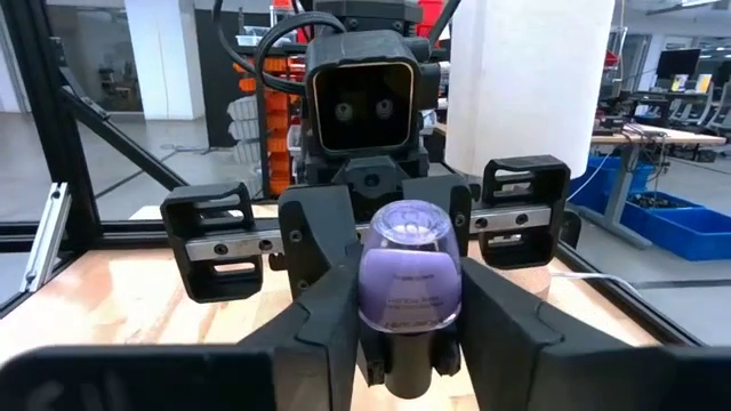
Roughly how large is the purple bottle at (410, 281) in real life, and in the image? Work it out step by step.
Actual span: about 3.4 cm
Endpoints: (410, 200), (410, 333)
Apparent span = 333 - 200 = 133 px
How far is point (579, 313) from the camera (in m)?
0.441
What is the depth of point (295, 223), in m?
0.149
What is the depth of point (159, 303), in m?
0.438
